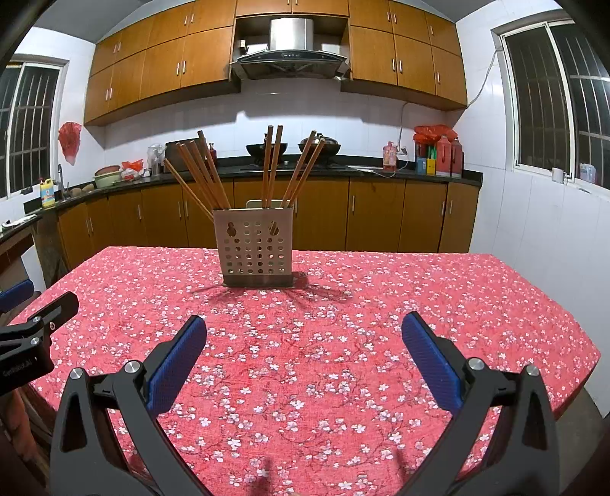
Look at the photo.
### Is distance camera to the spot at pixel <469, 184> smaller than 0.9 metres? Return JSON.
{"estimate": false}

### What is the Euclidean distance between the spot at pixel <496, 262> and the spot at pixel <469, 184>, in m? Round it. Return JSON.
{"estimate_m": 1.4}

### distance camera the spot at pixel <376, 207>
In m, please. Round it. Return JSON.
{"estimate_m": 1.6}

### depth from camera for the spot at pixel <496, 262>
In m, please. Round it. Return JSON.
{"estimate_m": 0.5}

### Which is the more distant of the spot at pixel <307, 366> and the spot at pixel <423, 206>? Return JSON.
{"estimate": "spot at pixel <423, 206>"}

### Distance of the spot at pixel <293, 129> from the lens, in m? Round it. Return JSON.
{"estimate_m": 1.8}

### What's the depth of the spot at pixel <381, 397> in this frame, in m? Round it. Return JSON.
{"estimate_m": 0.2}

